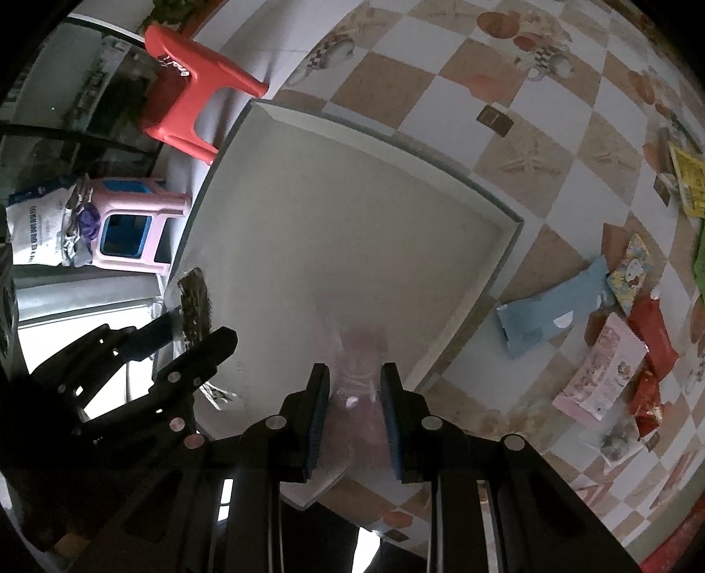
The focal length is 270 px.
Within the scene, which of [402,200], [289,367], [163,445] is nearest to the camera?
[163,445]

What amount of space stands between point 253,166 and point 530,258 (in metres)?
0.22

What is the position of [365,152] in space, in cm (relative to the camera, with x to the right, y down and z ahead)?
(0.8, -10.4, 17.1)

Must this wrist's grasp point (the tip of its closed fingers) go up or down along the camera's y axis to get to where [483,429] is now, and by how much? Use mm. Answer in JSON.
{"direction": "down", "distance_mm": 62}

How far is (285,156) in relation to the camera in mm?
189

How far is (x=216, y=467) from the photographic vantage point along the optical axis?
60 mm

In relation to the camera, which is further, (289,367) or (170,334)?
(289,367)

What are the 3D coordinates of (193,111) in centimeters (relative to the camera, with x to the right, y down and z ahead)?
(-54.7, -64.3, 63.5)

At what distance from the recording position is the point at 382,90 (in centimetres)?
16.6

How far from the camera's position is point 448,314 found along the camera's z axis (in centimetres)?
17.2

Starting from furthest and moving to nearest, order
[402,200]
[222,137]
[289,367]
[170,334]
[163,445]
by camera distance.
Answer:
[222,137], [289,367], [402,200], [170,334], [163,445]

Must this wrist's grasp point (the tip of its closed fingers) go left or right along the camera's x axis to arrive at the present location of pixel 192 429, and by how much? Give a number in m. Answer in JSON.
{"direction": "left", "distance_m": 0.066}

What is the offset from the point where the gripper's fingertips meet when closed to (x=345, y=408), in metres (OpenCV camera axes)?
(-0.005, 0.013, -0.009)

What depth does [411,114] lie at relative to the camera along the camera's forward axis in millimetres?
164

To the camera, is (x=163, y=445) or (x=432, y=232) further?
(x=432, y=232)

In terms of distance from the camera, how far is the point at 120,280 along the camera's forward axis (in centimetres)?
82.0

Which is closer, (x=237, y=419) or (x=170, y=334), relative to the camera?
(x=170, y=334)

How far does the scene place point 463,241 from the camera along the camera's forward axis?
0.537ft

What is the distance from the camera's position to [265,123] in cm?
18.4

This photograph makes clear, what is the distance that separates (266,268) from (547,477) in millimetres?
208

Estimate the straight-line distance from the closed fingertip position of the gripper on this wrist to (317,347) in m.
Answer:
0.07

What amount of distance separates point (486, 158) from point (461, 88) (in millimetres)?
64

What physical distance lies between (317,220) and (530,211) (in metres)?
0.15

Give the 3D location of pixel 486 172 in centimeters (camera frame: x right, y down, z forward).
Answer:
(9.0, -8.9, 15.6)

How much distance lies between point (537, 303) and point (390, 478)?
7.35 inches

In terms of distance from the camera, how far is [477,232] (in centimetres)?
16.2

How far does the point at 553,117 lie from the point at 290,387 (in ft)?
0.99
